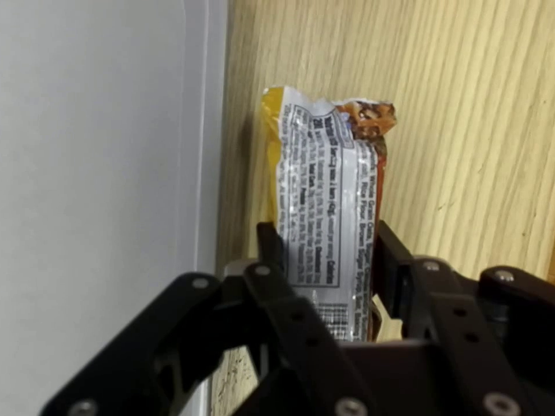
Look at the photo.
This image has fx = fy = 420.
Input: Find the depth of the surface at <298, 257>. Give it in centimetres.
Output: 15.2
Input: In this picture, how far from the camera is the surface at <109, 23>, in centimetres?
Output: 18.5
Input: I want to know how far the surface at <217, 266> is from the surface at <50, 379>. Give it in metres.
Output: 0.101
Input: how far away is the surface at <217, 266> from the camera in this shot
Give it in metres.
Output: 0.190
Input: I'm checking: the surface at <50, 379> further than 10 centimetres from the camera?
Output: yes
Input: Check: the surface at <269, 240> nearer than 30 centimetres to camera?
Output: yes
